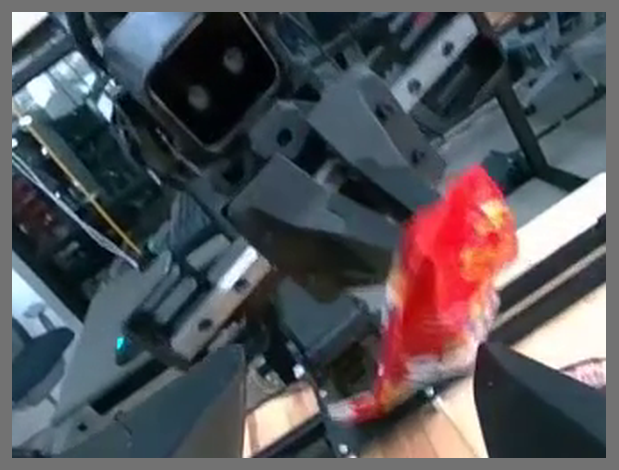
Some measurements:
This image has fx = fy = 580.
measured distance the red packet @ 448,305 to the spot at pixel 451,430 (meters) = 0.47
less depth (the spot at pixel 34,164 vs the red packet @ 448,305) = red packet @ 448,305
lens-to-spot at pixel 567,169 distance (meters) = 2.58
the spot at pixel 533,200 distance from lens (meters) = 2.52
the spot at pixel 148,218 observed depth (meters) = 3.56
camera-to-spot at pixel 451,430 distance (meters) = 0.55
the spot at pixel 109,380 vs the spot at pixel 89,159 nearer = spot at pixel 109,380
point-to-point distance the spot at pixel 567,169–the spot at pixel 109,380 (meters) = 2.24
